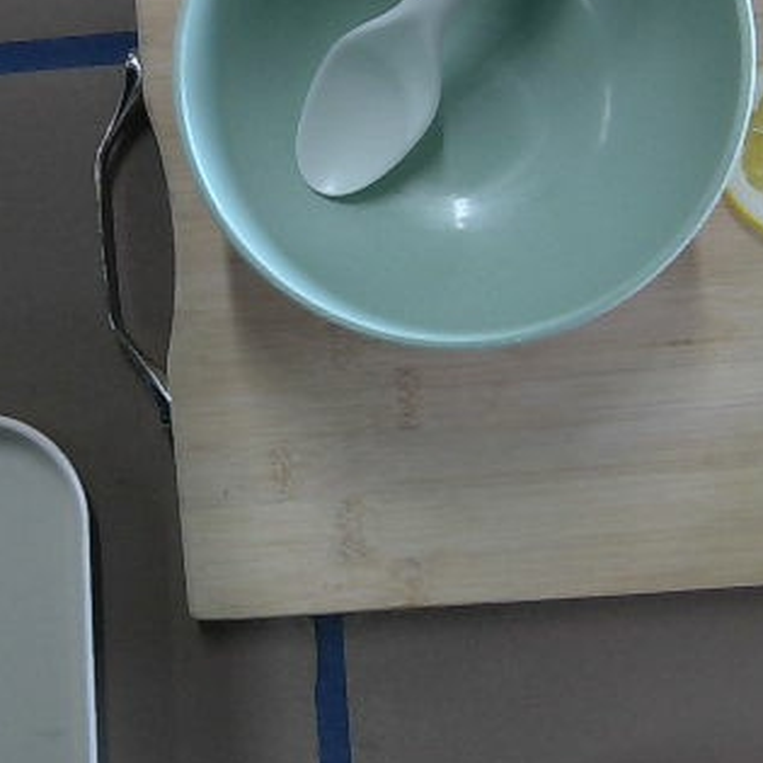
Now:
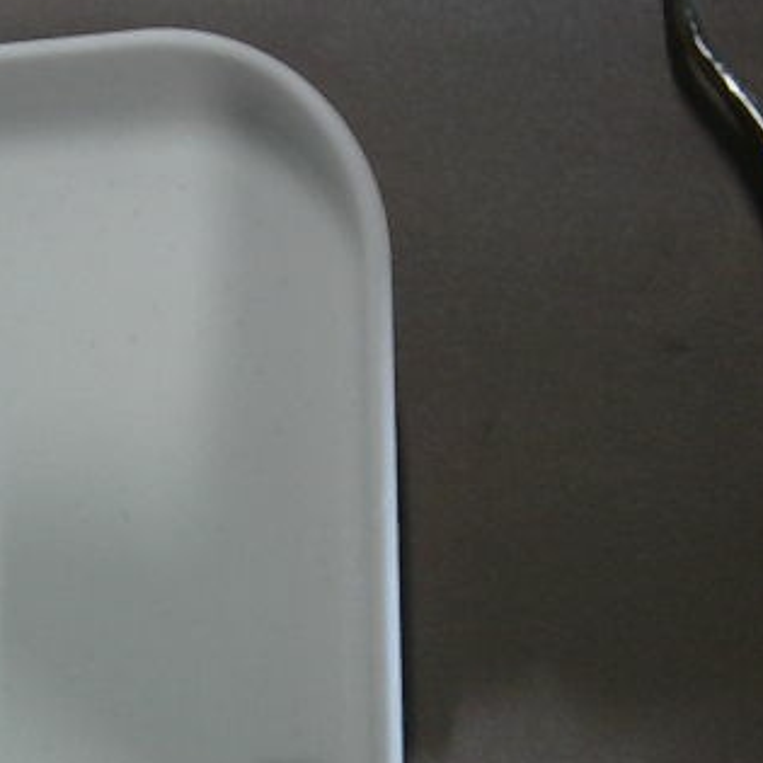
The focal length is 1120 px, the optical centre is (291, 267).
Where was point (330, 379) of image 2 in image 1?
out of view
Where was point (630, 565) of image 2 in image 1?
[99, 594]
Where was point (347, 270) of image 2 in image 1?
out of view
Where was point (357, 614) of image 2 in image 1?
out of view
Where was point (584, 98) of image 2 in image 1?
[71, 354]
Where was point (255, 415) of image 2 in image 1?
out of view
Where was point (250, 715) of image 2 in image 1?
out of view
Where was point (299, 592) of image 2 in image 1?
out of view
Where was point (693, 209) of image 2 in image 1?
[126, 412]
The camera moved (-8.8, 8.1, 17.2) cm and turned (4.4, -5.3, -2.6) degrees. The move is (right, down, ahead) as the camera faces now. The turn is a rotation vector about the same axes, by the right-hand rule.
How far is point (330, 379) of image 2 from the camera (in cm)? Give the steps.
Same point in image 1: out of view, so can't triangulate
Depth by eye ≈ 18.5 cm
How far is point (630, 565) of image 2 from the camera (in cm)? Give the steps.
Same point in image 1: (99, 594)
Lens distortion: small
With the camera's turn undone = (99, 594) rotated by (-4.4, 5.3, 2.6) degrees = (184, 678)
Parallax in x = 184 − 630 = -446 px
Pixels from centre = 184 − 291 = -107 px
Depth = (focal length × move right − pixels from centre × move ahead) / parallax = (1120 × (-8.8) − (-107) × 17.2) / (-446) = (-9856 − (-1840.4)) / (-446) = -8015.6 / (-446) = 18.0 cm
